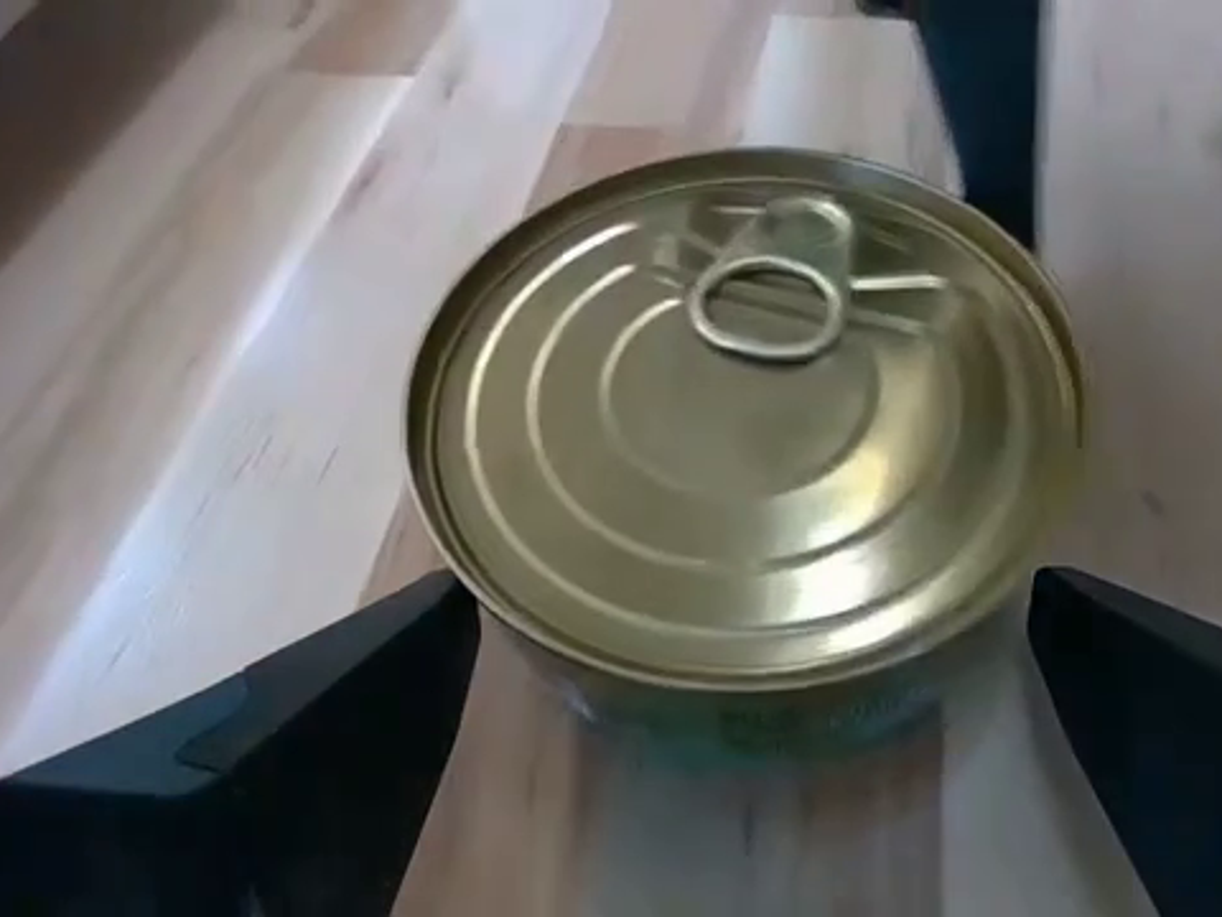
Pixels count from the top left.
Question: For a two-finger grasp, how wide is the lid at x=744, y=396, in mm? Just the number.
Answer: 79

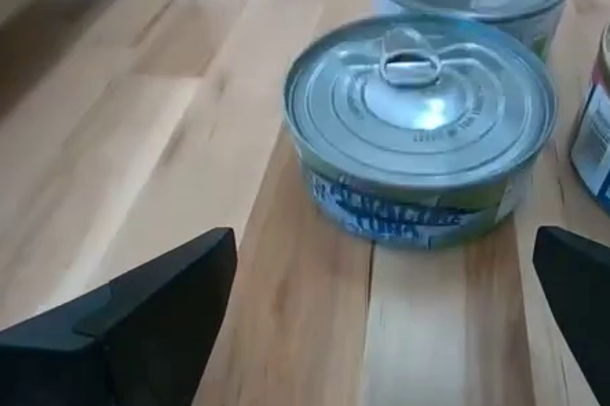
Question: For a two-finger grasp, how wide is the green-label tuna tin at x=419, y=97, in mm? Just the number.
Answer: 74

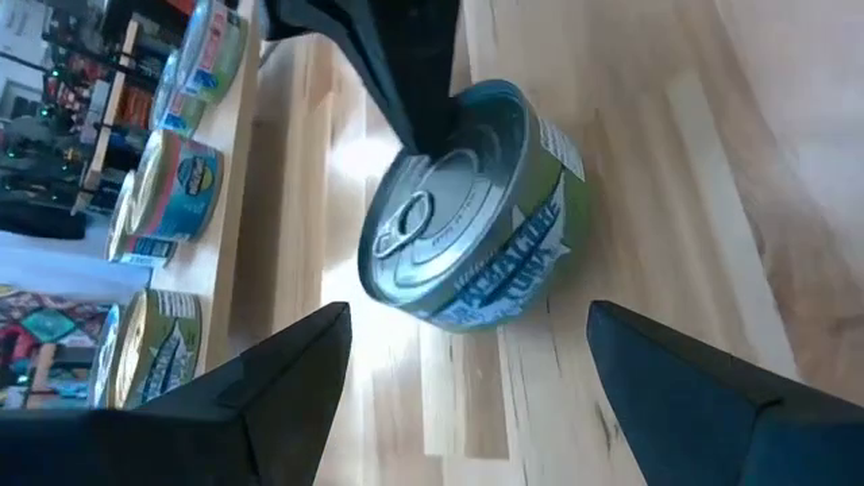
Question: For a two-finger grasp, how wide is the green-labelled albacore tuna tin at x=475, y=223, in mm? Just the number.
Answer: 77

